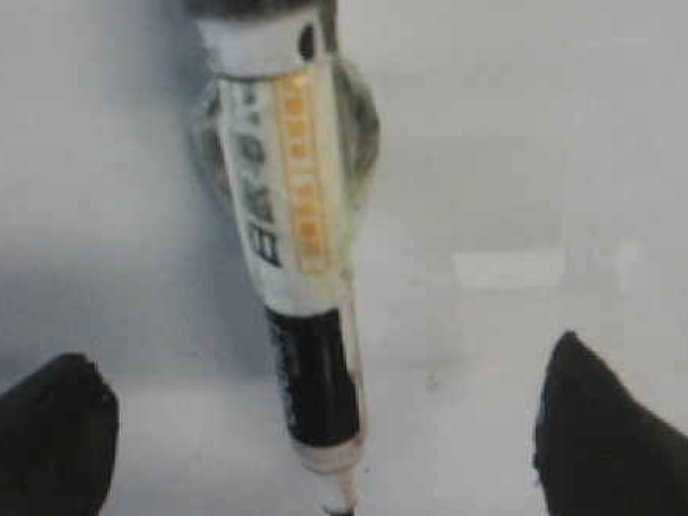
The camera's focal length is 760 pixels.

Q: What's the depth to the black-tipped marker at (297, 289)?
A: 117 millimeters
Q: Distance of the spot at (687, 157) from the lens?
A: 145 millimeters
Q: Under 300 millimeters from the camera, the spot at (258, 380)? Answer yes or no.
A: yes
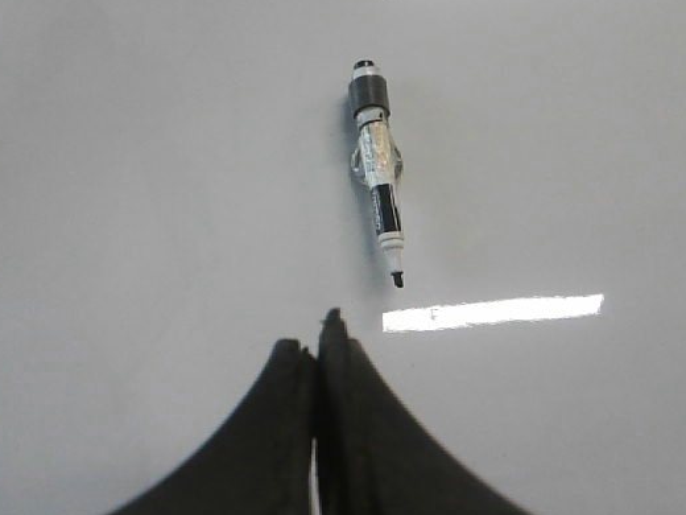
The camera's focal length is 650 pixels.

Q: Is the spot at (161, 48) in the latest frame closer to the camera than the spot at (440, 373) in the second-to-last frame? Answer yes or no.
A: no
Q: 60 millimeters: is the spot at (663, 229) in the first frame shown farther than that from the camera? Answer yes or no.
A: yes
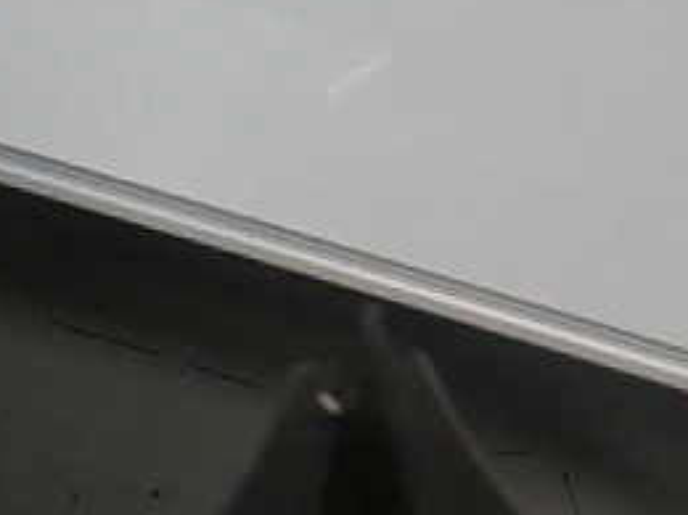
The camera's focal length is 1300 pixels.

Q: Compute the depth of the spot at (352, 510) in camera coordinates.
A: 89 millimeters
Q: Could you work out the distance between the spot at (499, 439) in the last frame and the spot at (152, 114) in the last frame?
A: 779 millimeters
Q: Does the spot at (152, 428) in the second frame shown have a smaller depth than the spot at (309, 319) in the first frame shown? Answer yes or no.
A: no
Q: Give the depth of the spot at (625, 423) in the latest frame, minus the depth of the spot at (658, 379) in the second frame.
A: 859 millimeters
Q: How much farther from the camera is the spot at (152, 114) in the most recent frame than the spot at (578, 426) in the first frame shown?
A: 391 millimeters
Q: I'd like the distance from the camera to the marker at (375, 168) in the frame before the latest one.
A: 368 millimeters
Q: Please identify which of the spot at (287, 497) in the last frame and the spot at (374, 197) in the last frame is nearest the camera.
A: the spot at (287, 497) in the last frame
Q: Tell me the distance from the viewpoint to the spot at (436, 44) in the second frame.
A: 410 millimeters
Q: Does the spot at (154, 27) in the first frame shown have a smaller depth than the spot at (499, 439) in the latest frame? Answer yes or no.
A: yes
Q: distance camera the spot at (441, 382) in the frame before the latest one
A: 369 millimeters
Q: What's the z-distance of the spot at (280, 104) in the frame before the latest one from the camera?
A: 404 millimeters
